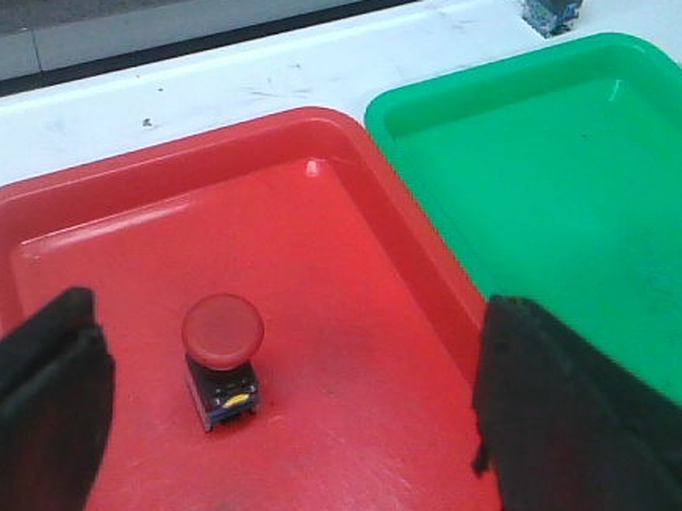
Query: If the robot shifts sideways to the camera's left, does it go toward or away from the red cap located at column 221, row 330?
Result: toward
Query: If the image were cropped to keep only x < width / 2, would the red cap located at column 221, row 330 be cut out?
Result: no
